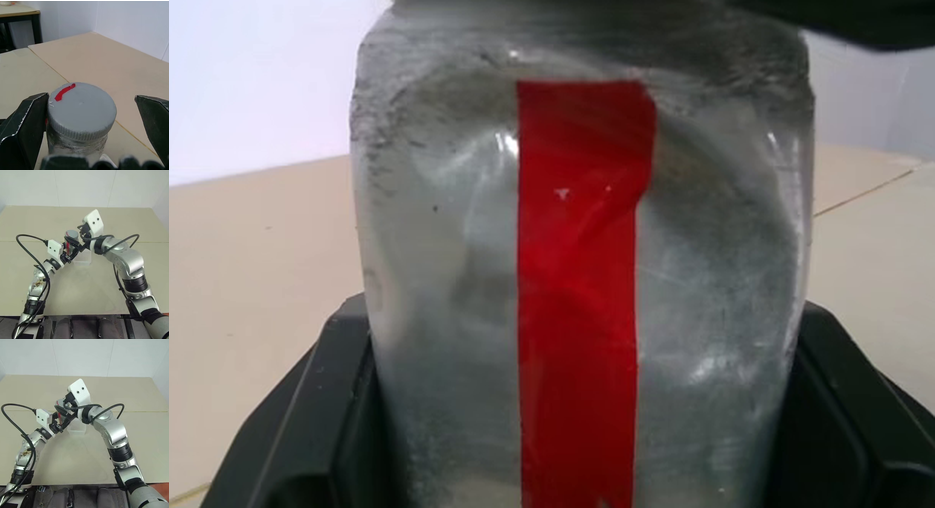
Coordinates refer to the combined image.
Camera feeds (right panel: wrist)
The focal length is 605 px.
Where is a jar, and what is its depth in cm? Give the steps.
Position in the image: (583, 309)
Endpoints: (363, 259), (805, 254)
Size in the image = √((805 − 363)² + (259 − 254)²) = 442 px
Actual size ≈ 4.5 cm
Depth = focal length × actual size ÷ size in the image = 605 × 4.5 ÷ 442 = 6.2 cm
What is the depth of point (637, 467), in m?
0.06
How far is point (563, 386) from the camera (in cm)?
6.0
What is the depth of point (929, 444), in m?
0.06
